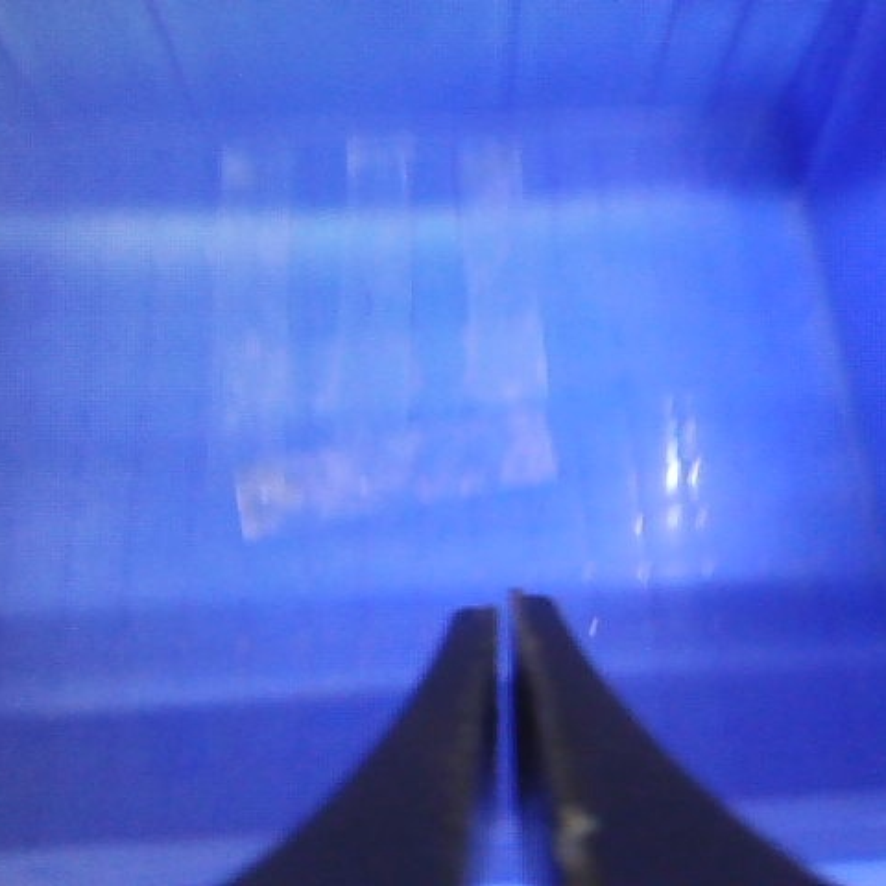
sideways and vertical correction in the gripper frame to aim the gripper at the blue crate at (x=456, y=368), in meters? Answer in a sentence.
The in-plane displacement from the gripper axis to the blue crate at (x=456, y=368) amounts to 0.014m left and 0.035m down.
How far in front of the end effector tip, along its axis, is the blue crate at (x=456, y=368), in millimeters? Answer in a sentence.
In the pointing direction, the distance still to close between the jaws and the blue crate at (x=456, y=368) is 247mm.
